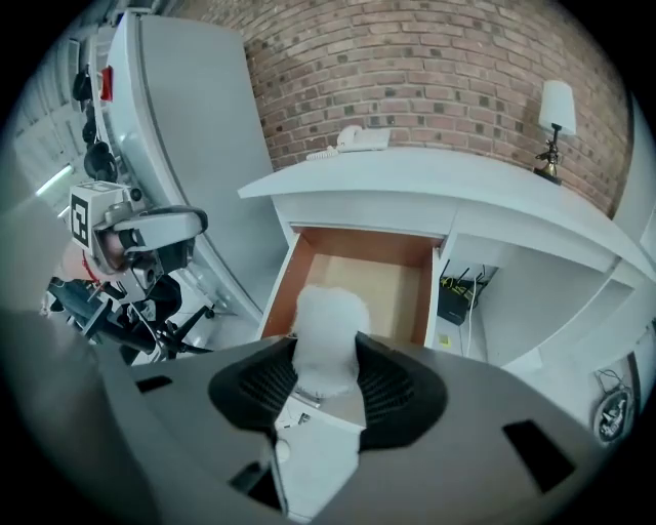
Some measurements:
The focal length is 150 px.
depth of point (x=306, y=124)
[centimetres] 58.7 cm
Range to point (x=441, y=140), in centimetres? 44.5 cm
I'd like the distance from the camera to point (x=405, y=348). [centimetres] 6.9 cm
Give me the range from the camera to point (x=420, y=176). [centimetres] 15.3 cm
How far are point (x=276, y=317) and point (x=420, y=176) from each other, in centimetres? 34.4 cm
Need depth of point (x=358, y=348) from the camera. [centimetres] 9.0 cm
